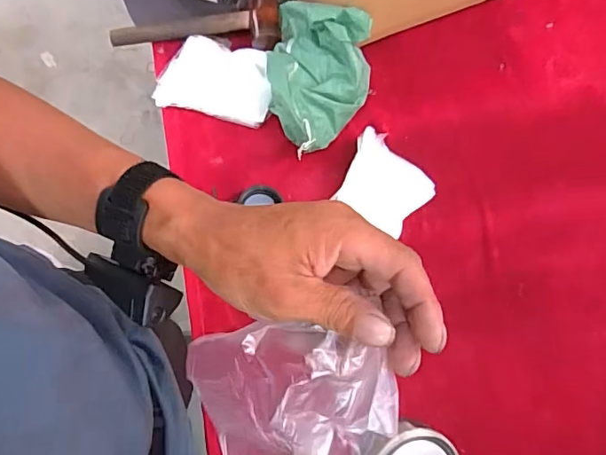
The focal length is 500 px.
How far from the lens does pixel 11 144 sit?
0.298 m

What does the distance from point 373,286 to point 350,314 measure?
3.1 centimetres

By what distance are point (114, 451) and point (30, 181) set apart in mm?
188

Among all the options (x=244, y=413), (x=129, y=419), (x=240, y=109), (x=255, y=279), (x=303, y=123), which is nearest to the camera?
(x=255, y=279)

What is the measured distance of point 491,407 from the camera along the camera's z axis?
2.324 ft

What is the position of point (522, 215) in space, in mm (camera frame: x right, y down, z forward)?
(338, -17, 800)

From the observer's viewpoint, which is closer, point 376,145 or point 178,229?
point 178,229

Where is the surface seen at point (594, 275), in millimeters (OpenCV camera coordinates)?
(432, 73, 775)

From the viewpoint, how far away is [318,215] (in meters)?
0.261

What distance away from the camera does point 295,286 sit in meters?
0.255

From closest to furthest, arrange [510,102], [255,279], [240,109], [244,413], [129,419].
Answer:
[255,279]
[244,413]
[129,419]
[240,109]
[510,102]

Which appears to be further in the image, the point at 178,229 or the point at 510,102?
the point at 510,102

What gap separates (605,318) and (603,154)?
27.0 centimetres

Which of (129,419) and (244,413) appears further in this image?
(129,419)

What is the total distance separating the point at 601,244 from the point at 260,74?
589 mm

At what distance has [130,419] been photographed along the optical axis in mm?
345

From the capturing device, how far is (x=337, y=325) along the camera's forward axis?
0.263m

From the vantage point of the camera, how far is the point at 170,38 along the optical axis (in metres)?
0.813

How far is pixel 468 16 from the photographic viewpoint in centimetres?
91.5

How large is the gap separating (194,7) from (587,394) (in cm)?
85.2

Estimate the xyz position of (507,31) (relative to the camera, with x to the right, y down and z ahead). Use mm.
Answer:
(357, -345, 918)

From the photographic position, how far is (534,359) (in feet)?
2.411

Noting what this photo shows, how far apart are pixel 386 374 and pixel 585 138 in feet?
2.473
